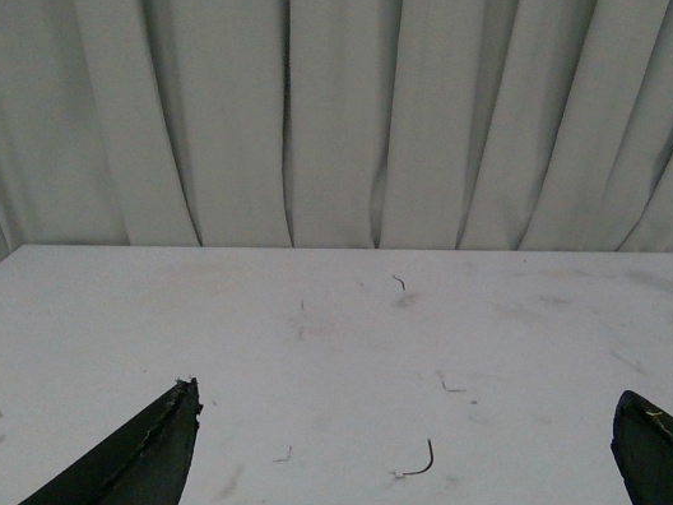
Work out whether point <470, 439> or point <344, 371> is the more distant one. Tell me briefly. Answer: For point <470, 439> versus point <344, 371>, the deeper object is point <344, 371>.
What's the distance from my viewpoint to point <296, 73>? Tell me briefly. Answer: In this image, the depth of point <296, 73> is roughly 565 millimeters.
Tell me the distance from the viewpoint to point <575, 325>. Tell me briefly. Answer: Point <575, 325> has a depth from the camera of 549 millimeters.
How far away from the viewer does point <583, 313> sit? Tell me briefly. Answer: Point <583, 313> has a depth from the camera of 569 millimeters.
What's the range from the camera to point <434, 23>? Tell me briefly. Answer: The z-distance from the camera to point <434, 23> is 530 millimeters.
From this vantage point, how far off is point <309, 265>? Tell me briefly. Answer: Point <309, 265> lies at roughly 657 millimeters from the camera.
